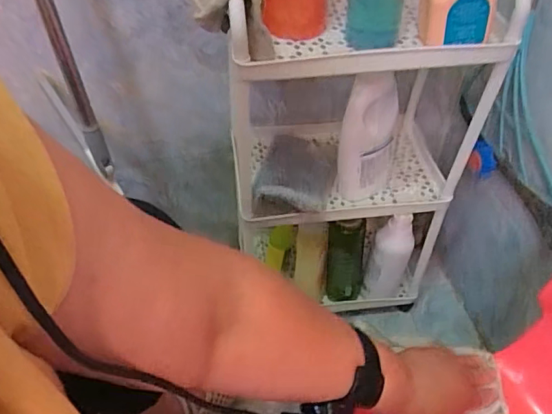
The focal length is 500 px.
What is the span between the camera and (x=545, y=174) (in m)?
0.676

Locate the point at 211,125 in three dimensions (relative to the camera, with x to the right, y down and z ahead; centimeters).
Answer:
(-10.4, -13.0, 80.0)

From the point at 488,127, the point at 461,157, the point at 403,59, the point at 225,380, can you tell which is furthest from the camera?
the point at 488,127

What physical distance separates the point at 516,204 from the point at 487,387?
0.302m

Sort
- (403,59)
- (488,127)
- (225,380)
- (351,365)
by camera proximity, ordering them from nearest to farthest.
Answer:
(225,380) → (351,365) → (403,59) → (488,127)

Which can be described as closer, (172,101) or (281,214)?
(281,214)

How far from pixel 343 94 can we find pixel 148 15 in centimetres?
29.2

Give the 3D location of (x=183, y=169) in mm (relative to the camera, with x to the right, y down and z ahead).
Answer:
(-162, -65, 878)

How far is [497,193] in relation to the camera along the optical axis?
2.543 feet

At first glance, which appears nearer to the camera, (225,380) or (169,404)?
(225,380)

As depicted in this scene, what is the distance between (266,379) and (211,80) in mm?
505

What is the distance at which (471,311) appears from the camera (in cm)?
92.9

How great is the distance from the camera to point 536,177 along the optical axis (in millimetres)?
689

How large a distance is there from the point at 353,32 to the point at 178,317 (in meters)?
0.439

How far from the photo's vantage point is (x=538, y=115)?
66.1 centimetres

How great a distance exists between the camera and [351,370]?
405mm

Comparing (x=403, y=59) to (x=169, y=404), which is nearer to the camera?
(x=403, y=59)

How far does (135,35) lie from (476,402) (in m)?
0.615

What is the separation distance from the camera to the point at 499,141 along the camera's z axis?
0.720 metres

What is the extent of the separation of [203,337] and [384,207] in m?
0.467

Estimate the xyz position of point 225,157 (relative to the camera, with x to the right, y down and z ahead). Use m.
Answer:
(-0.085, -0.083, 0.843)

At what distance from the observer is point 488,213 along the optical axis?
2.667ft

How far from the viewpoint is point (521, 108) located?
0.674 metres
